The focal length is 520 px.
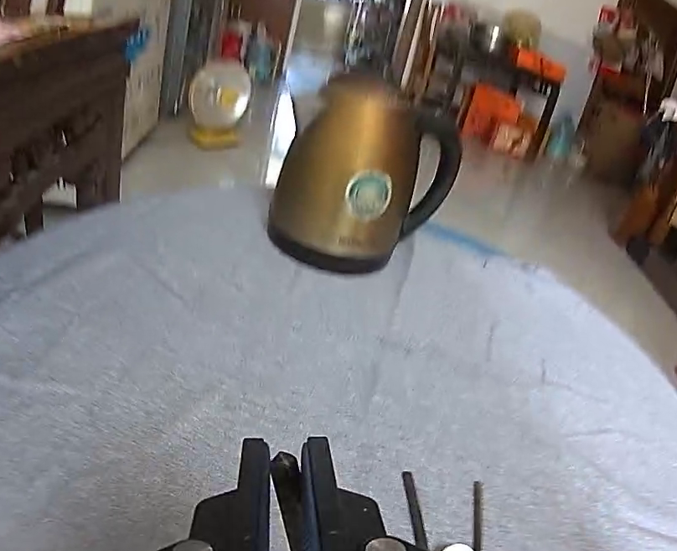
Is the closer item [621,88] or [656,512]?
[656,512]

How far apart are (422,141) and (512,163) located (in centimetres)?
348.1

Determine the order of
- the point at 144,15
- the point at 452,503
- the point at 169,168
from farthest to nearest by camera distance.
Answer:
the point at 169,168 > the point at 144,15 > the point at 452,503

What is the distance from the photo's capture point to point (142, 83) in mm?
2055

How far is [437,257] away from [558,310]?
178 mm

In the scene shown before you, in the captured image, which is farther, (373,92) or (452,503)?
(373,92)

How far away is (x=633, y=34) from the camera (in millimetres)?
3946

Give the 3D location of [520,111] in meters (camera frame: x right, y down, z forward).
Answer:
(1.518, -1.359, 3.909)

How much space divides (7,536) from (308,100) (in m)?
0.49

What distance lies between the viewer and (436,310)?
0.55 m

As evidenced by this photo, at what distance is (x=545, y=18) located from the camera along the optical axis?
397.3cm

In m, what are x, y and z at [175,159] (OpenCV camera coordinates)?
(-0.730, -0.538, 2.225)

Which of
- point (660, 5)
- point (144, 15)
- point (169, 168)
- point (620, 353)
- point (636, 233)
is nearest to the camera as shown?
point (620, 353)

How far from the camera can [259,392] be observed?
0.39 metres

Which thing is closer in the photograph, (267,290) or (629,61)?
(267,290)

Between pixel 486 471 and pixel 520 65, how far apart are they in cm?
384.2

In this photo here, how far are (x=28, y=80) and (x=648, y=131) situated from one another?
3151mm

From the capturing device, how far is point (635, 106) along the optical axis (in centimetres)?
430.0

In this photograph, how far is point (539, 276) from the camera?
0.71 meters

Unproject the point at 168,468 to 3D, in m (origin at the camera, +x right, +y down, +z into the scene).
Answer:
(-0.109, 0.125, 0.305)

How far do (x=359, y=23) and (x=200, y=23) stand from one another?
2.05 metres

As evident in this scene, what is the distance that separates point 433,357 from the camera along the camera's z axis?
0.48m

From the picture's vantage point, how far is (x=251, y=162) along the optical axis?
2.38 meters
